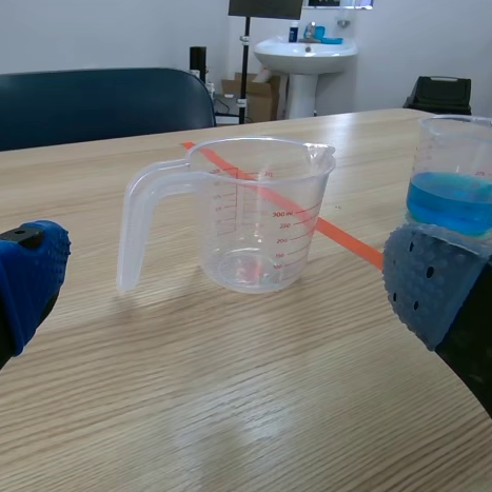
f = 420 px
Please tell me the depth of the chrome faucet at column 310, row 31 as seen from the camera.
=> ~2.249 meters
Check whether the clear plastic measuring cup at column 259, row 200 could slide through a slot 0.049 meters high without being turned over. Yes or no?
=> no
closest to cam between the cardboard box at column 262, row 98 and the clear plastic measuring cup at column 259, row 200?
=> the clear plastic measuring cup
